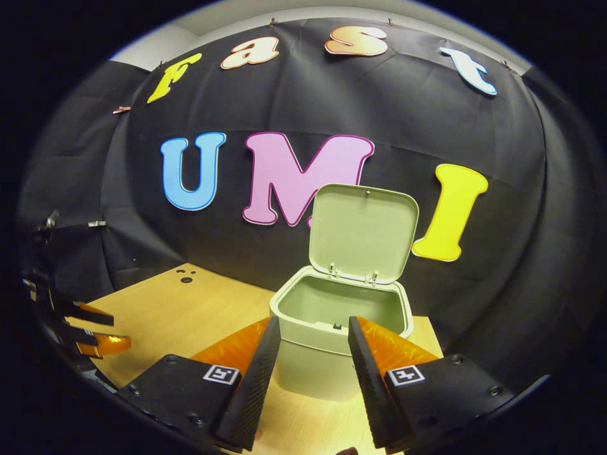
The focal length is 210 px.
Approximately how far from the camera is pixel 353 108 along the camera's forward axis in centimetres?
42.2

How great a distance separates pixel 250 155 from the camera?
543mm

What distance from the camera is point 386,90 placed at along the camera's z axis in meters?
0.379

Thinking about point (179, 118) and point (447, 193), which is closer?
point (447, 193)

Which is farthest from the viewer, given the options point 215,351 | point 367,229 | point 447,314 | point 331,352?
point 447,314

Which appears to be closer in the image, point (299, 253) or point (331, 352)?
point (331, 352)

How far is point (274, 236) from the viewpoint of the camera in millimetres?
609

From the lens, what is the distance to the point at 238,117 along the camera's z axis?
0.516 meters

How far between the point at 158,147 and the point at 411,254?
0.981 metres

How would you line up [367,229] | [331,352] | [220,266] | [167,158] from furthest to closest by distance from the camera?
[220,266] → [167,158] → [367,229] → [331,352]

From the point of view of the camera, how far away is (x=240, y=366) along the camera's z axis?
0.243ft

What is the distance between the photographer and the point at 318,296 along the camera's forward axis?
0.428 metres

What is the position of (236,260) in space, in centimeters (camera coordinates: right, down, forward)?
(-24.9, 13.8, 71.6)

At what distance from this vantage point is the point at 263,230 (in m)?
0.614

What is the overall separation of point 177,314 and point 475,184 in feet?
3.166

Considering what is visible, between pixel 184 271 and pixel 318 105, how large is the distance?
911mm

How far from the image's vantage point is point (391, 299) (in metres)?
0.341

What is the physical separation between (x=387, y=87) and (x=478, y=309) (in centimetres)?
85.4

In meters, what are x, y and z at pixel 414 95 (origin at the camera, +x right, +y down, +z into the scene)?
(0.279, -0.395, 0.358)

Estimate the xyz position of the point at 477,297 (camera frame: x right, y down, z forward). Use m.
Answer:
(0.581, 0.265, 0.449)

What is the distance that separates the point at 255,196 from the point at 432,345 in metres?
0.764

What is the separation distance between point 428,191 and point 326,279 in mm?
342

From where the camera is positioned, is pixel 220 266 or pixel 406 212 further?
pixel 220 266
